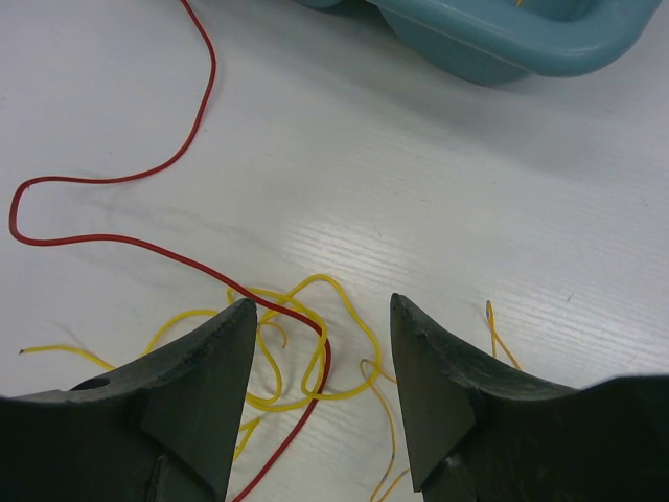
Looking through the camera, pixel <226, 181> is about twenty-eight centimetres away.
The distance between the lens and pixel <169, 374> is eight centimetres.
The distance from the camera to pixel <605, 56> is sixteen centimetres.
Pixel <123, 23> has a depth from the camera of thirty-two centimetres.
The vector from pixel <211, 229> to pixel <226, 181> has a length of three centimetres.
Relative to the camera, pixel <211, 229> sits at a depth of twenty-eight centimetres.
From the viewpoint of this photo, pixel <296, 250> is twenty-six centimetres away.
Along the camera's viewing axis, pixel <564, 289> is twenty-three centimetres out.
